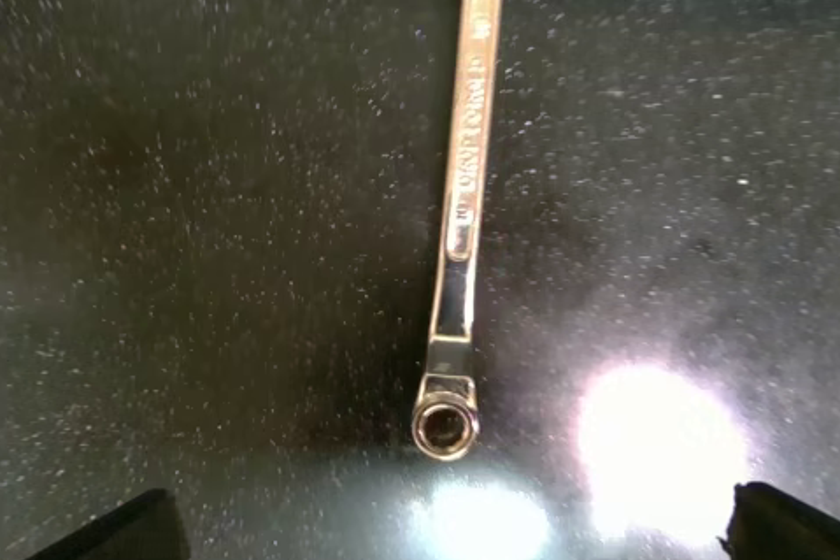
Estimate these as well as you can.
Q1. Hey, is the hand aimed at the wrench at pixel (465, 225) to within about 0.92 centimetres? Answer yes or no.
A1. No.

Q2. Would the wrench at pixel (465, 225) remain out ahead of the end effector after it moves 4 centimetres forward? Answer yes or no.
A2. Yes.

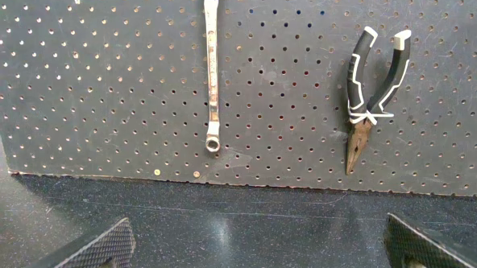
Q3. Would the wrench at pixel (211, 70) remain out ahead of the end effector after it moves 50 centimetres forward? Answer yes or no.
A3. No.

